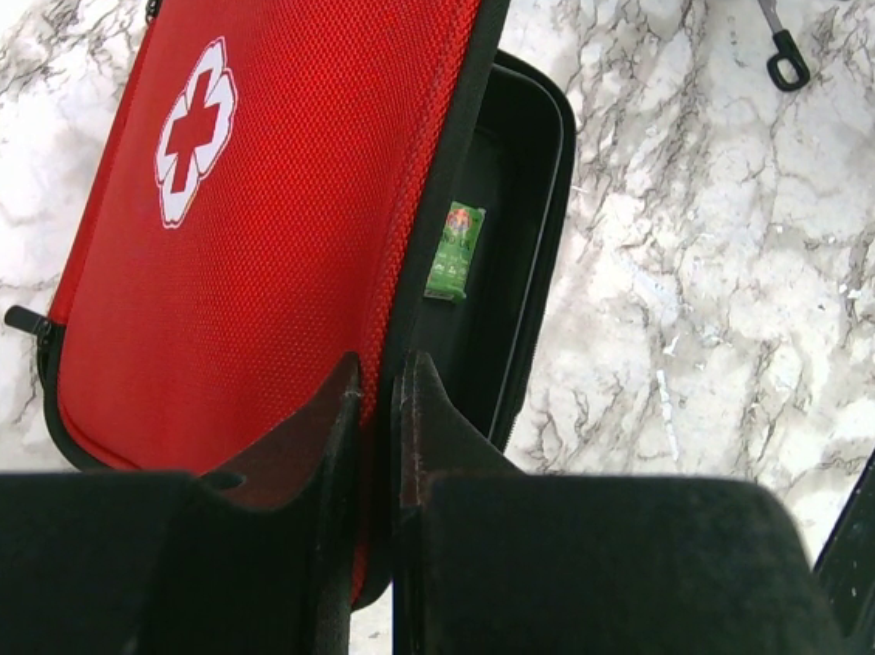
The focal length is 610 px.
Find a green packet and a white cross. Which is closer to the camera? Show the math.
Green packet: at (454, 251), depth ≈ 36.0 cm
White cross: at (194, 133), depth ≈ 19.8 cm
Depths: 19.8 < 36.0
Closer to the camera: white cross
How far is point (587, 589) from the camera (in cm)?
3.1
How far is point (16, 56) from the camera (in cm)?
37.1
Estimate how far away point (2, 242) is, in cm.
35.6
